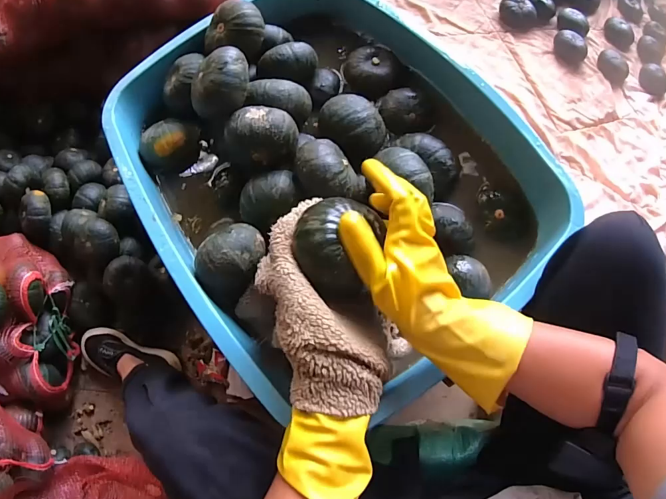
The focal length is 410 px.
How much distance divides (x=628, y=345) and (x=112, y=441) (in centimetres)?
86.8

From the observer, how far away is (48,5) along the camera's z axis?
0.603m

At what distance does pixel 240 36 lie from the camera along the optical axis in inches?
20.04

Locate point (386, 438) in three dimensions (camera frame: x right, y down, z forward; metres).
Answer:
(0.073, 0.249, 0.497)

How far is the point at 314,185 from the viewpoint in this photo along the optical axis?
0.467 m

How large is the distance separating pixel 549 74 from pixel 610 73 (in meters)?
0.189

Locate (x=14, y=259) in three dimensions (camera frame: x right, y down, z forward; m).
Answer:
(-0.629, 0.019, 0.631)

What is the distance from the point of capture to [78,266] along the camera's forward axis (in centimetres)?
69.1

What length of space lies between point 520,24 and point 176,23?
2.818 ft

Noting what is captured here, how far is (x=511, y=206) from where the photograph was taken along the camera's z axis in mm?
518

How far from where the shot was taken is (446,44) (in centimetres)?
86.2

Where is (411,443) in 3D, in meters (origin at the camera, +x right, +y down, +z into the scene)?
(0.103, 0.248, 0.477)

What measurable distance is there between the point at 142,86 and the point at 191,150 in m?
0.134

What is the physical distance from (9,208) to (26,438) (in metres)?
0.484

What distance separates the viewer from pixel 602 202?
721 mm

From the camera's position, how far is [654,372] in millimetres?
239

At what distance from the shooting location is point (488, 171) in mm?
564
